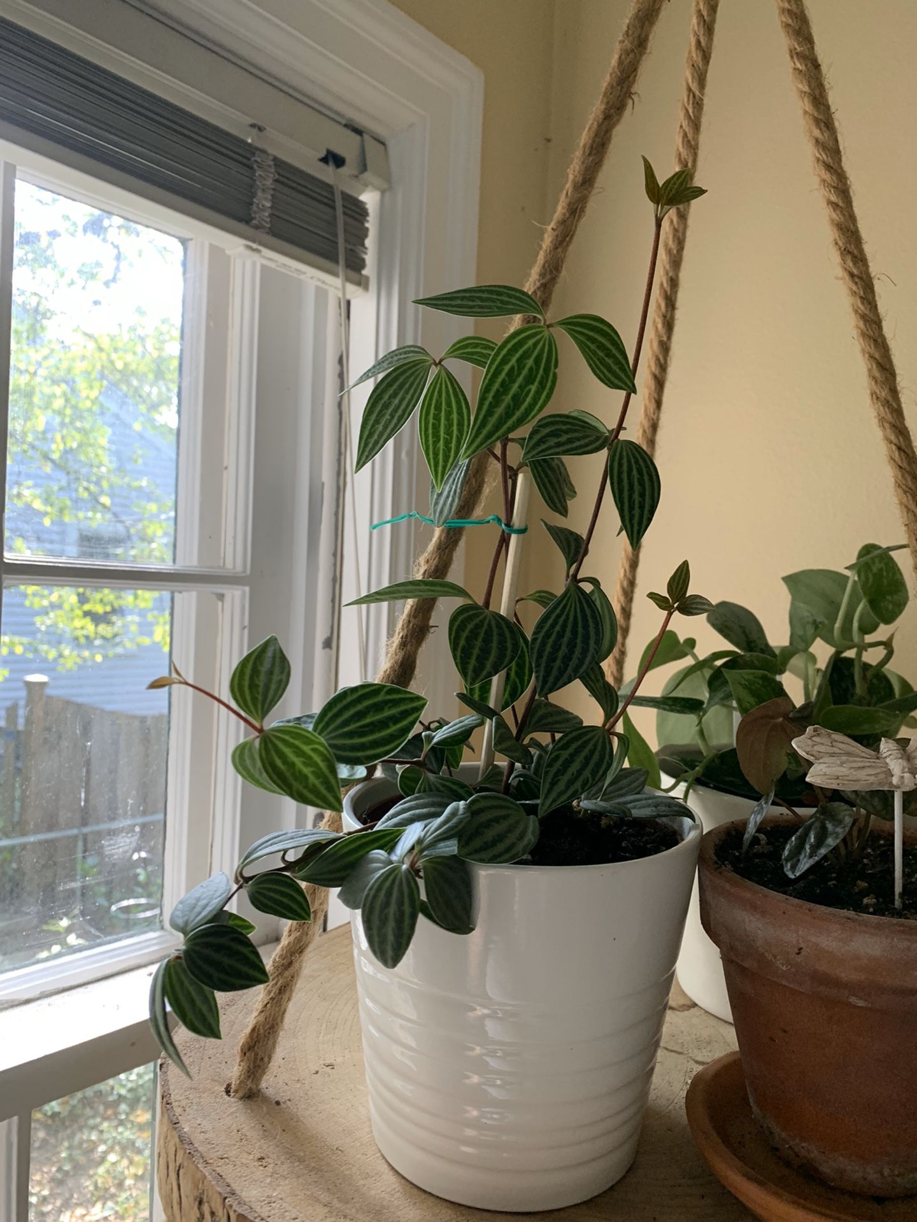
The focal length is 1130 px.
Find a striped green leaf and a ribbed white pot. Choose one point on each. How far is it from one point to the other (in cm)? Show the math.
Striped green leaf: at (514, 386), depth ≈ 43.3 cm
Ribbed white pot: at (523, 1026), depth ≈ 44.5 cm
Gap across the image ≈ 25.1 cm
Depth gap = 44.5 - 43.3 = 1.2 cm
Total distance = √(gap across the image² + depth gap²) = √(25.1² + 1.2²) = 25.1 cm
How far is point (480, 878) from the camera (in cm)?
43.7
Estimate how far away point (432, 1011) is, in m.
0.455
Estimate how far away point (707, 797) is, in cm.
64.5
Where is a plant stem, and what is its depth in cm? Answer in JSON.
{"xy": [626, 397], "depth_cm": 48.6}
